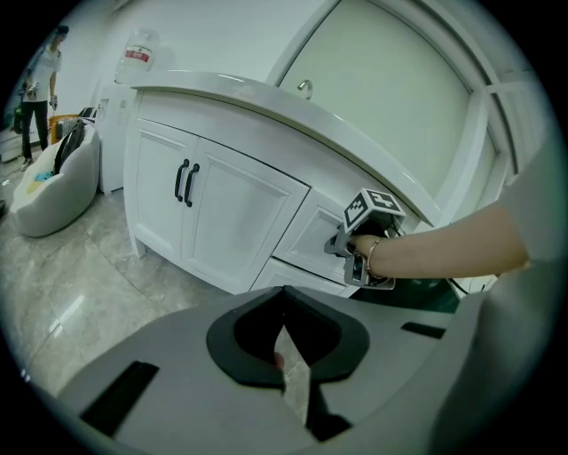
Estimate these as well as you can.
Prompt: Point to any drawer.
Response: (311, 238)

